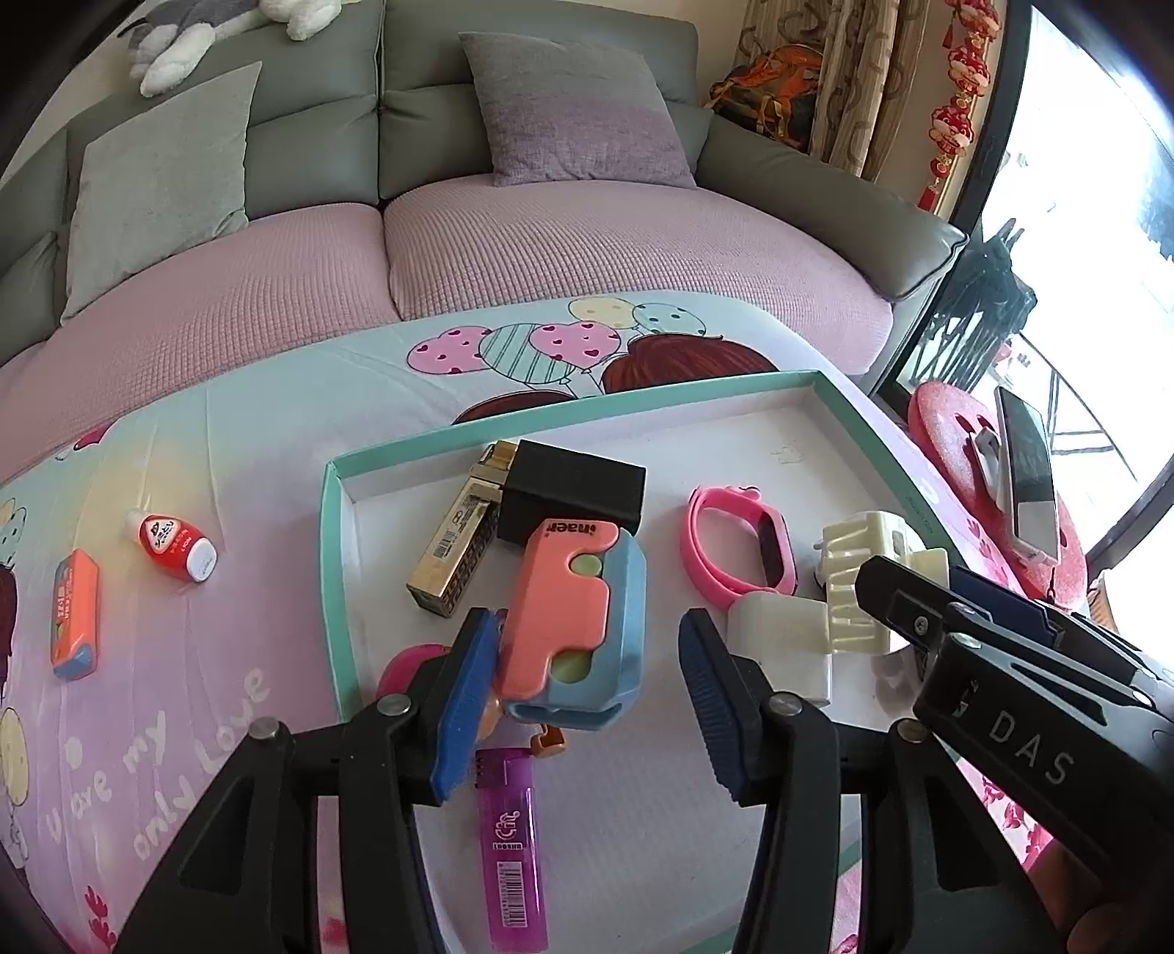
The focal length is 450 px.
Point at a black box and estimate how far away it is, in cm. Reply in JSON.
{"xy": [573, 485], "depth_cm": 16.2}
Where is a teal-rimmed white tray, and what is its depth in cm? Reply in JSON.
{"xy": [332, 558], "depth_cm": 15.6}
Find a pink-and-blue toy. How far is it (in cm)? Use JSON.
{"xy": [580, 624], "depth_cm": 12.4}
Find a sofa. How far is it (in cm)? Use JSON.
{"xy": [558, 243], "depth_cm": 41.6}
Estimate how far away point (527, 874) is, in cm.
11.1
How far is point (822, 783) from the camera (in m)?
0.054
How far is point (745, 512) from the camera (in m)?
0.207
